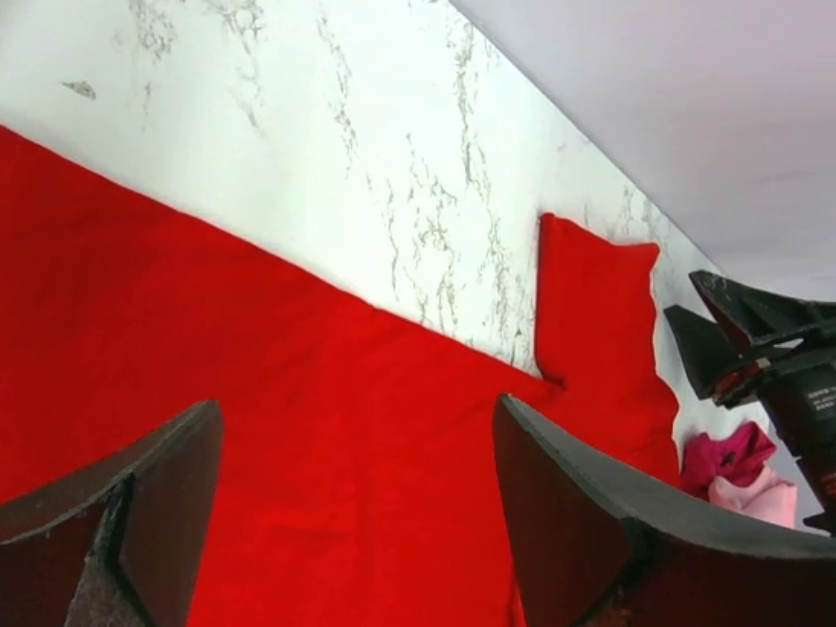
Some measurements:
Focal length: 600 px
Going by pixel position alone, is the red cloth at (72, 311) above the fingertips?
Yes.
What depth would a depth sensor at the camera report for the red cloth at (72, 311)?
231 mm.
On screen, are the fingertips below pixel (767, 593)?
No.
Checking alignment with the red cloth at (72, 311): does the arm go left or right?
Left.
